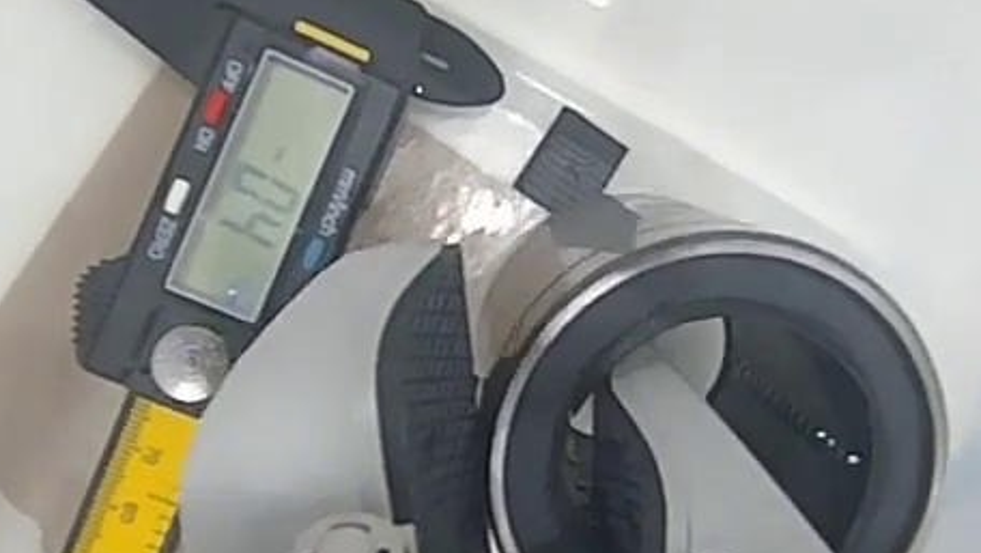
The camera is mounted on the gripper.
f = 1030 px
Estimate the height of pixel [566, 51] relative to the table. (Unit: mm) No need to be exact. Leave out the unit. 0
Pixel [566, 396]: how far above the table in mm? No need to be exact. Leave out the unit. 59
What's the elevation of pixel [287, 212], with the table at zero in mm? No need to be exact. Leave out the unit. 18
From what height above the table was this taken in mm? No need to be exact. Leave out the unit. 181
